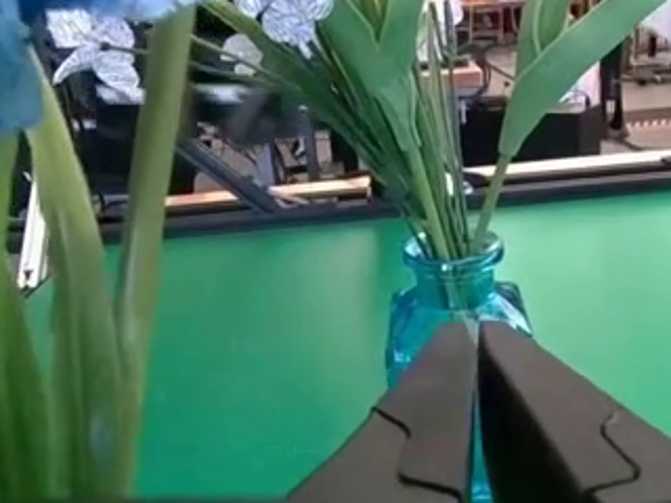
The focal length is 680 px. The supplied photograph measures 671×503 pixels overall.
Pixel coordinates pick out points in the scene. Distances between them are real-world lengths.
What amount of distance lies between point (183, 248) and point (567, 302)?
1.333ft

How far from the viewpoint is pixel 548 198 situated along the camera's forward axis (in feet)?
2.506

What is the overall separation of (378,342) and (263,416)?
0.109 metres

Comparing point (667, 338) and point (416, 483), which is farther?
point (667, 338)

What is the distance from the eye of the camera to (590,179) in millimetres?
780

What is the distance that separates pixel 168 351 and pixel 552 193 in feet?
1.549

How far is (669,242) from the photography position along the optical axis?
59.5cm

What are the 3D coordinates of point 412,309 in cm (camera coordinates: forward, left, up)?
(30.5, -3.5, -2.6)

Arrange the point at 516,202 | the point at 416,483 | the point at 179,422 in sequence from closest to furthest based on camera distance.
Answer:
the point at 416,483, the point at 179,422, the point at 516,202

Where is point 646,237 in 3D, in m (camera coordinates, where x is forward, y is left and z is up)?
(0.612, -0.291, 0.013)

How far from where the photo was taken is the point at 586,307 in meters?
0.498

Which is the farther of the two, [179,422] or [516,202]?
[516,202]

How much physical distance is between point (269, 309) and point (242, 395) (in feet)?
0.431

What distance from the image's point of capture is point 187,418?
1.387 feet

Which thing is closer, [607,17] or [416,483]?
[416,483]

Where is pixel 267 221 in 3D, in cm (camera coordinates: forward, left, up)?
(78.9, 7.6, 3.5)

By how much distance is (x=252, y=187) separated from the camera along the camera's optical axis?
2.628 ft

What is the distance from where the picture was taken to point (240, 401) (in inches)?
17.01

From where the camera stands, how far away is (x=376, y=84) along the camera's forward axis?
254 mm

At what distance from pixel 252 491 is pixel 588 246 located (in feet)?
1.308

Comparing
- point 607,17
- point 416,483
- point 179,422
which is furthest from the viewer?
point 179,422

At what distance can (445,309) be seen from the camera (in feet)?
0.957

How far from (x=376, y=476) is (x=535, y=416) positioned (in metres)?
0.020
